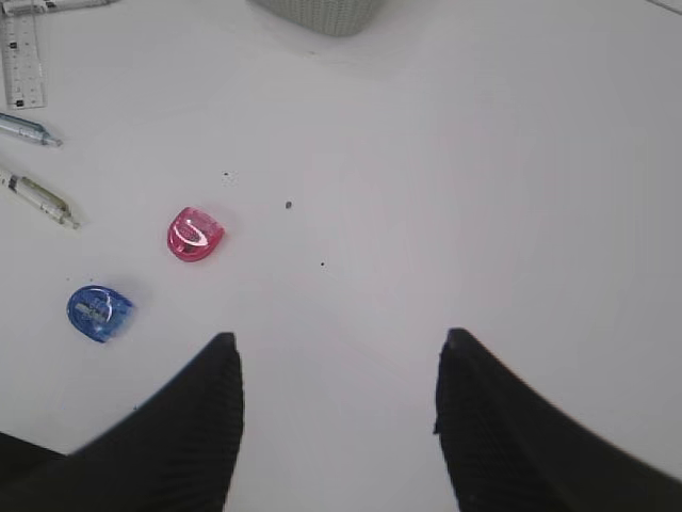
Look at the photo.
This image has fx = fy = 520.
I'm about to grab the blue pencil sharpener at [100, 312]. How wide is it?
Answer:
4.2 cm.
